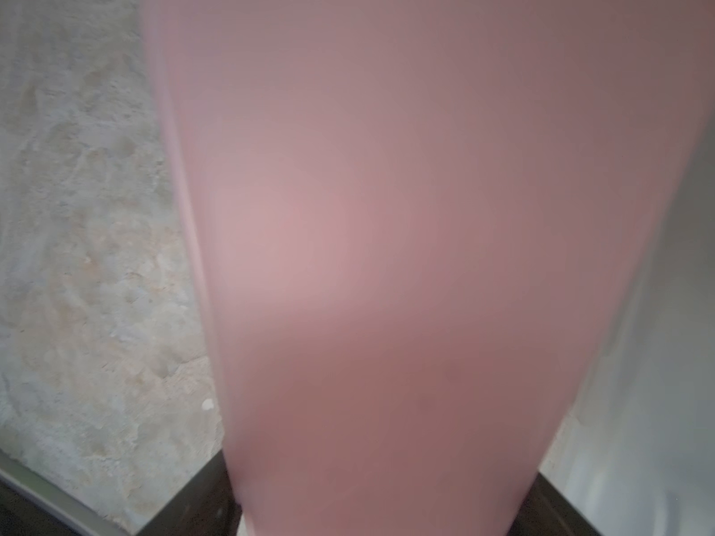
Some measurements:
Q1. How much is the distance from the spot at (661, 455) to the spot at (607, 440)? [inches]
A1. approx. 0.7 inches

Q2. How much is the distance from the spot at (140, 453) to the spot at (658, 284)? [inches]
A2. approx. 11.9 inches

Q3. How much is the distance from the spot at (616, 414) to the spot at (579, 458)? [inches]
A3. approx. 0.9 inches

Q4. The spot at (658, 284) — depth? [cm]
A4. approx. 10.7 centimetres

